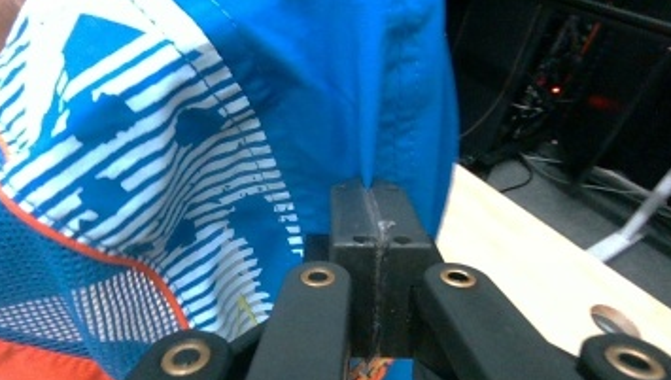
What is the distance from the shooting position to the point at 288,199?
129 millimetres

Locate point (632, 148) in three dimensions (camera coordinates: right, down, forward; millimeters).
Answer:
(1245, -175, 1755)

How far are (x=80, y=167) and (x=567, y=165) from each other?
2.03 meters

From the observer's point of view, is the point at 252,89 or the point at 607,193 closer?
the point at 252,89

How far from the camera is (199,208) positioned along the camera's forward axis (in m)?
0.12

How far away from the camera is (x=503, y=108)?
1.55 meters

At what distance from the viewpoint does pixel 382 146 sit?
120mm

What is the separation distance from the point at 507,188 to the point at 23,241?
188.1 centimetres

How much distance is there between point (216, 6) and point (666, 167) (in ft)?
6.41

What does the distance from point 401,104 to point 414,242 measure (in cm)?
4.3

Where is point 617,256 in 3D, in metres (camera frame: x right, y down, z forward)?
(1.036, 0.244, 1.535)

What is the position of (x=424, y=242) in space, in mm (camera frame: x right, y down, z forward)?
(18, 11, 84)

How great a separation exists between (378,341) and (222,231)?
6.5 cm

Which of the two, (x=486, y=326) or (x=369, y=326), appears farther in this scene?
(x=369, y=326)

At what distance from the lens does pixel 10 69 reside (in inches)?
3.61

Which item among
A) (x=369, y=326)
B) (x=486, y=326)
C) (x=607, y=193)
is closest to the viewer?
(x=486, y=326)

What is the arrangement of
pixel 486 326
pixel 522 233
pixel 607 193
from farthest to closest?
pixel 607 193
pixel 522 233
pixel 486 326

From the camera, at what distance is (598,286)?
0.47 meters

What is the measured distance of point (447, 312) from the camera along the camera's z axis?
0.212 ft

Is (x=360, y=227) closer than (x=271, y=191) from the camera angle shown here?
Yes

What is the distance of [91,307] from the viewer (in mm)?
116

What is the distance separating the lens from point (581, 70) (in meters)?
1.81

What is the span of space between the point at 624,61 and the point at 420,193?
180.9 cm
